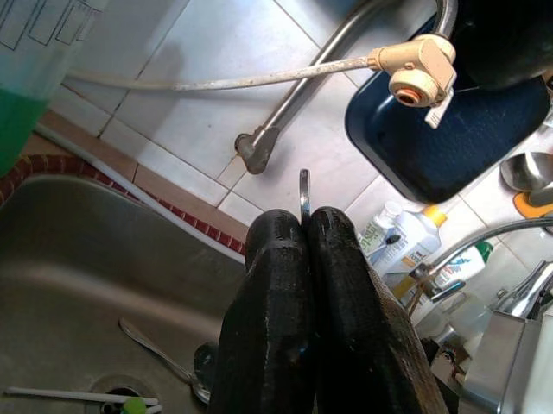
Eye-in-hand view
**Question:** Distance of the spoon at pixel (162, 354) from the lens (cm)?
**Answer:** 43.9 cm

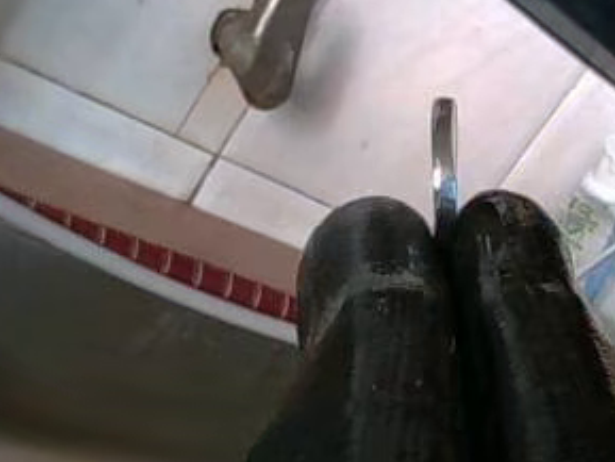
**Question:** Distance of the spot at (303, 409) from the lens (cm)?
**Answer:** 6.8 cm

